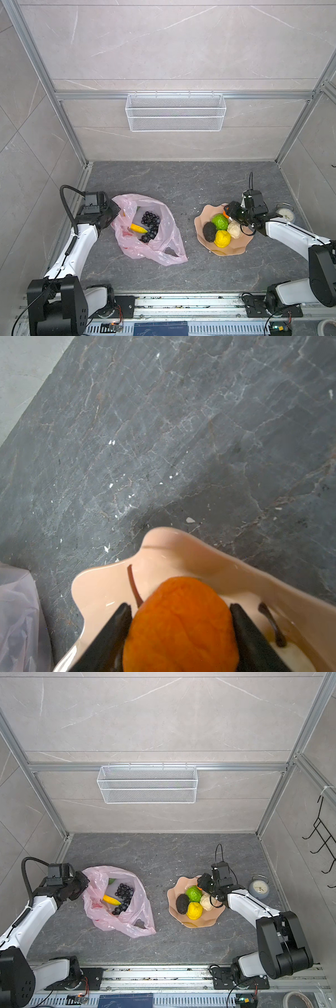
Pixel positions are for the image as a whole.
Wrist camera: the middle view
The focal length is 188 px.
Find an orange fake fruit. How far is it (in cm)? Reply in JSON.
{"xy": [180, 632], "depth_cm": 7.1}
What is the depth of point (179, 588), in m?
0.081
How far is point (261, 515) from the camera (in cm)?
14.6
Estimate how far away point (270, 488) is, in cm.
14.3
